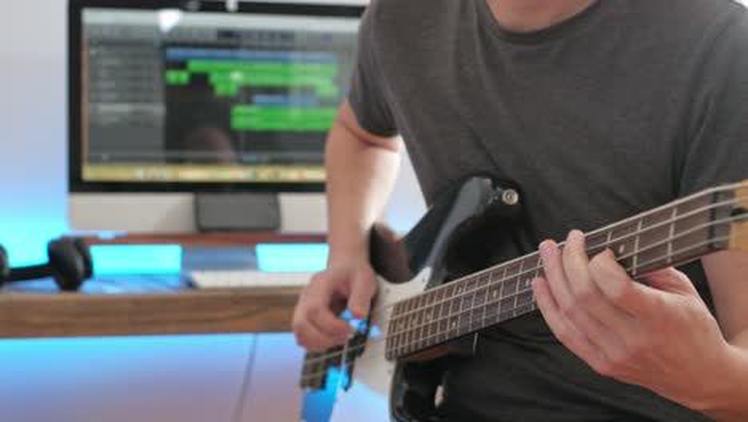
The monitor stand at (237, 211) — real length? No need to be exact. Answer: 0.2 m
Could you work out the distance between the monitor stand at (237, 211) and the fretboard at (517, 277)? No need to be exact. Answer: 1.5 m
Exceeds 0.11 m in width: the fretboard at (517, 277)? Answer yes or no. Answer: No
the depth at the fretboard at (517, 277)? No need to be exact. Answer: 2.4 m
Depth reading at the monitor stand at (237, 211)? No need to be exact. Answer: 3.8 m
